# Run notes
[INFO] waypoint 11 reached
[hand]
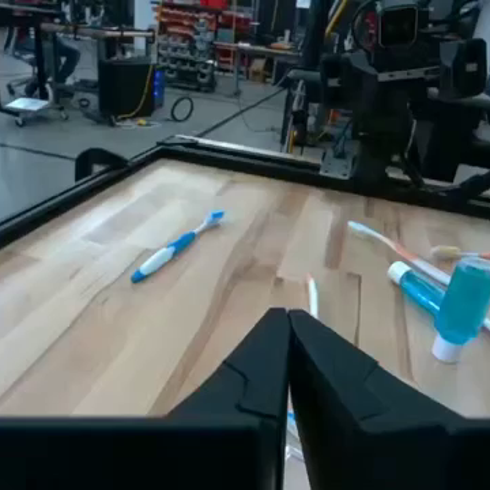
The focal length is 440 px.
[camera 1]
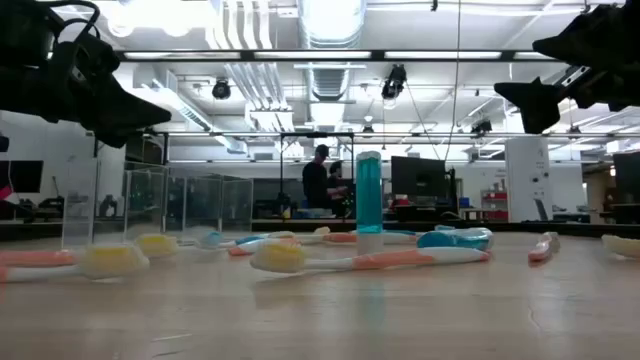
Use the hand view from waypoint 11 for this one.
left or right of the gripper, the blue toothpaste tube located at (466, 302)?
right
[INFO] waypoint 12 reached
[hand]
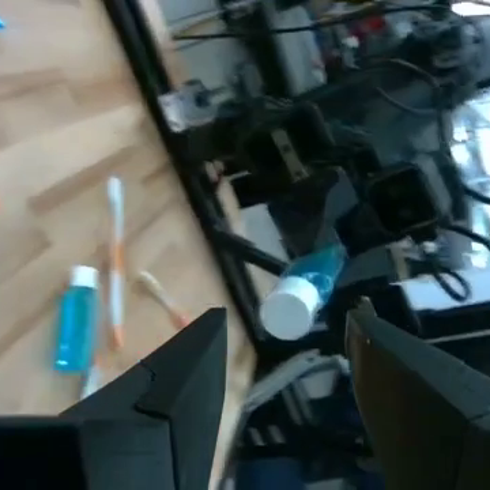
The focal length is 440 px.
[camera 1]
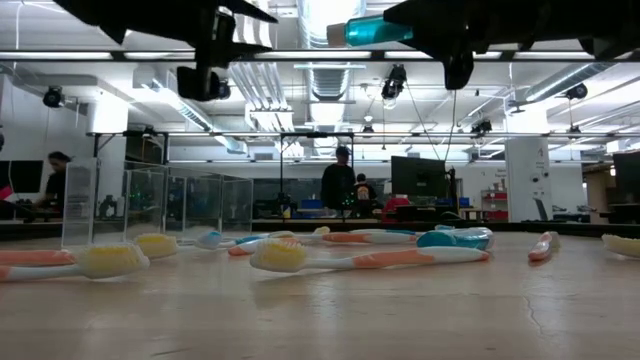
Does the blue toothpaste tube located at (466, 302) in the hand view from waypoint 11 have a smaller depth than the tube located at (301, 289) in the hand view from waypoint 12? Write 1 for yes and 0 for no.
0
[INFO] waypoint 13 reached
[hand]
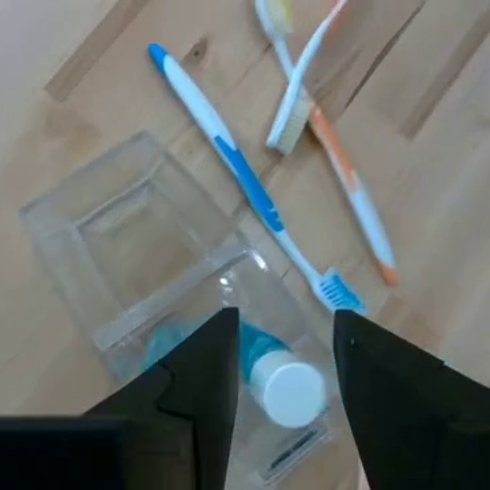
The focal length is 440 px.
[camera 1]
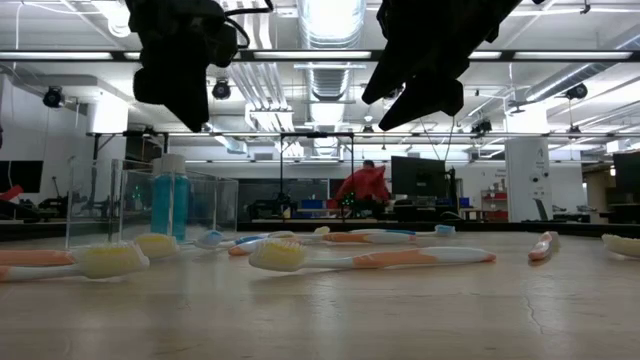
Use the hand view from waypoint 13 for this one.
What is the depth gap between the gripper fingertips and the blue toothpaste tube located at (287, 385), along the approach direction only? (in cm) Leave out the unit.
2.8
